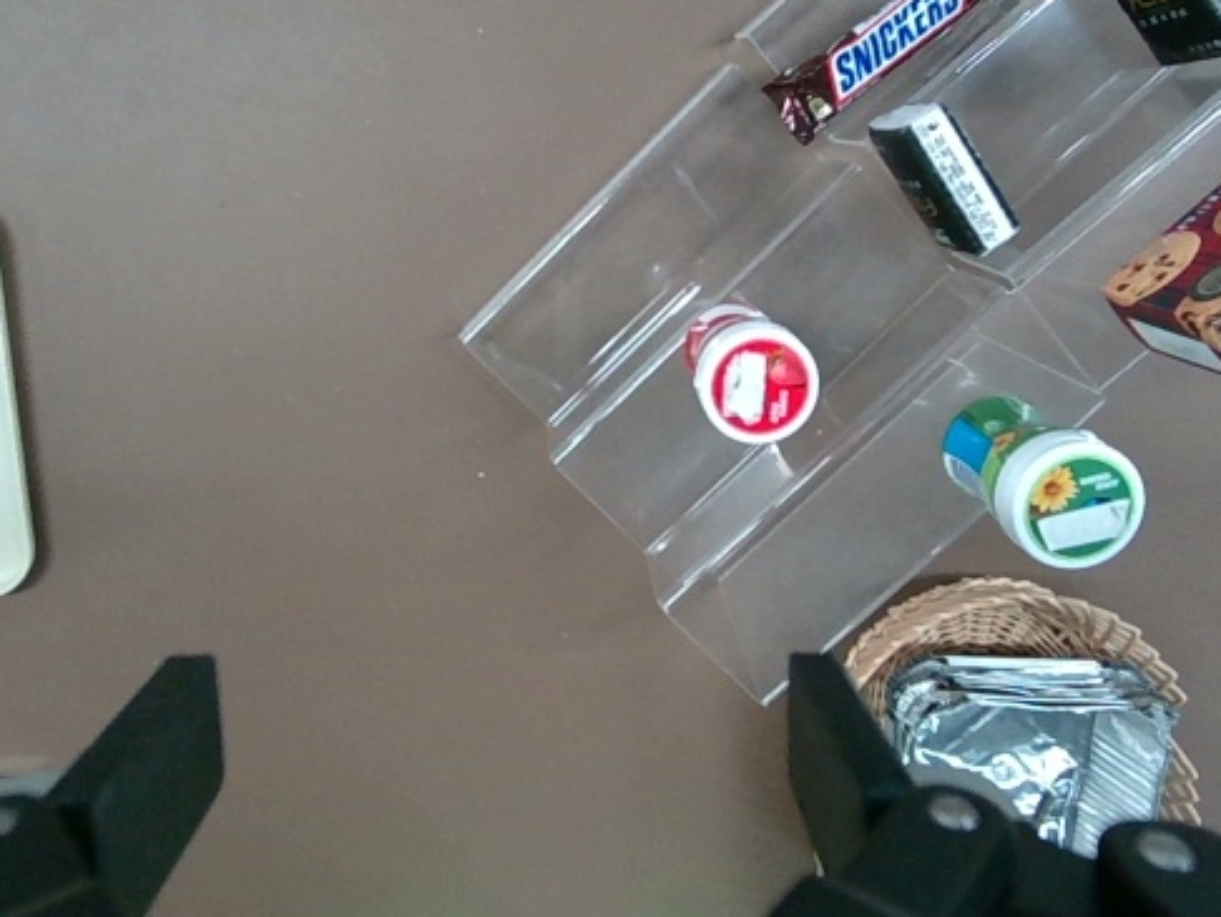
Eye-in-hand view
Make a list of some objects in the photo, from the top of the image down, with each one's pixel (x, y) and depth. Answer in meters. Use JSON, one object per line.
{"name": "white red round container", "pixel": [757, 383], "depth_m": 0.414}
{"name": "white green round container", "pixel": [1069, 498], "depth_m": 0.371}
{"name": "wicker basket", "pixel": [993, 616], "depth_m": 0.618}

